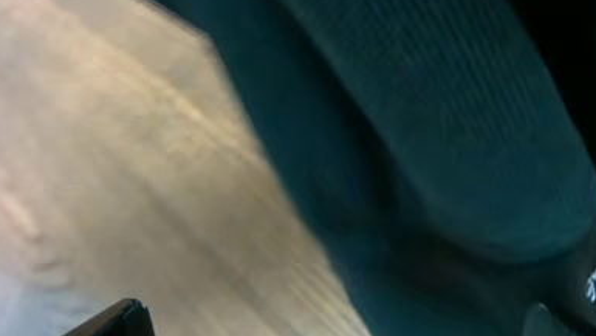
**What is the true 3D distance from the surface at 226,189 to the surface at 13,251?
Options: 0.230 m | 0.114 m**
0.230 m

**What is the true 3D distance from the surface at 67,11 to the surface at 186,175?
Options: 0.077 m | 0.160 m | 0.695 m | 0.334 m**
0.334 m

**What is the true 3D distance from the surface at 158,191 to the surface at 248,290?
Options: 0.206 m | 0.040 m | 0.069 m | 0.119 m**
0.119 m

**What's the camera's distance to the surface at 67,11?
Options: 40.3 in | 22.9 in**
22.9 in

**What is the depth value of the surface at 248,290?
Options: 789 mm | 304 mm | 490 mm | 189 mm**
304 mm

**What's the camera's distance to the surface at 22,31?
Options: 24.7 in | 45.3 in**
24.7 in

